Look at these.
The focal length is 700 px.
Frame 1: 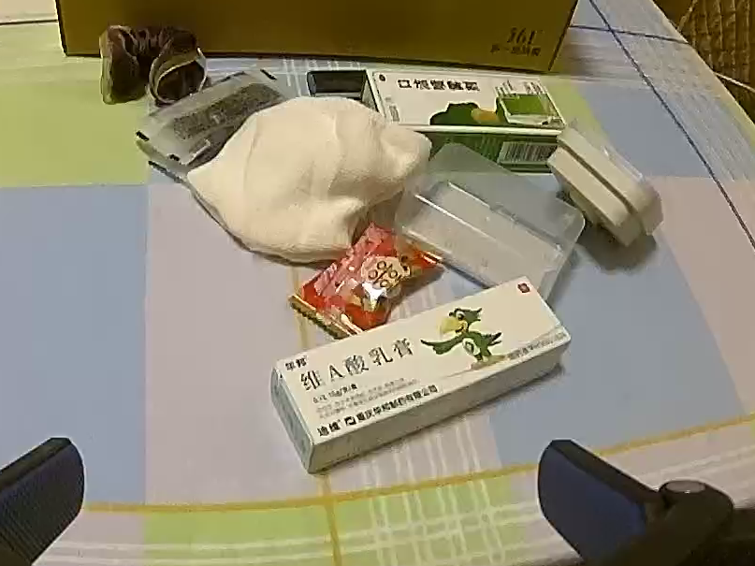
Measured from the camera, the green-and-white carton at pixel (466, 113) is 37.8 centimetres away.
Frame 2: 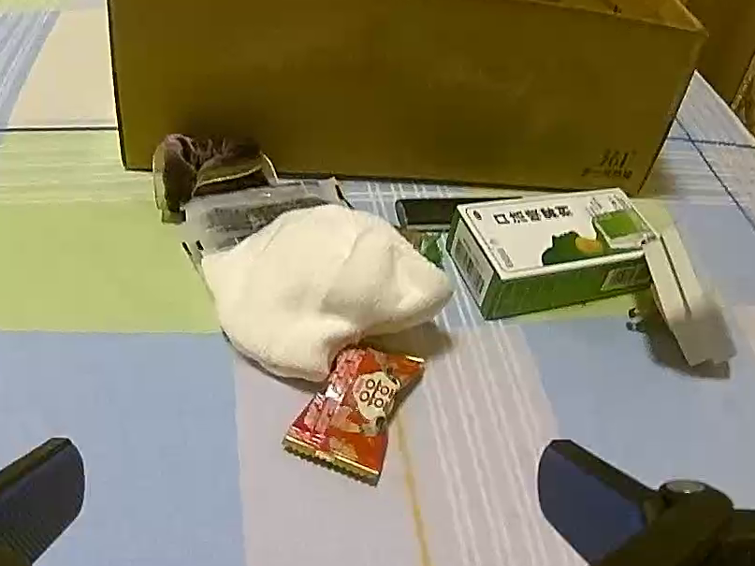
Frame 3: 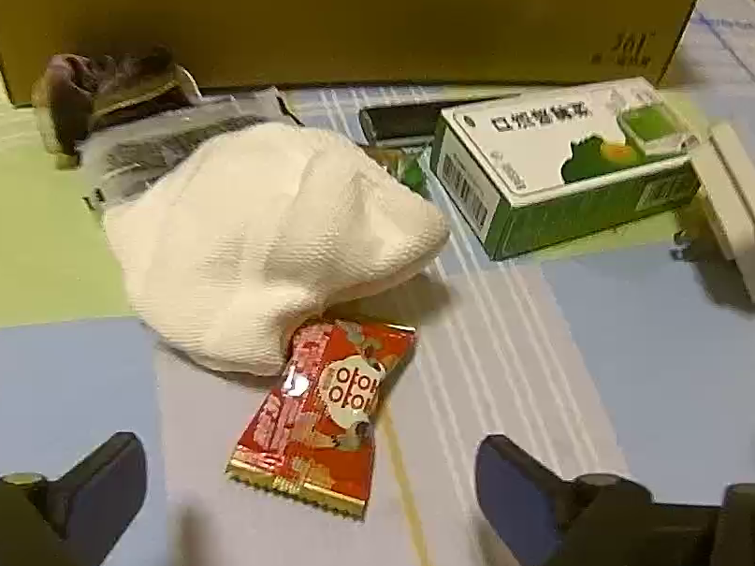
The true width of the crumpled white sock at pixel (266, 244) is 8.9 centimetres.
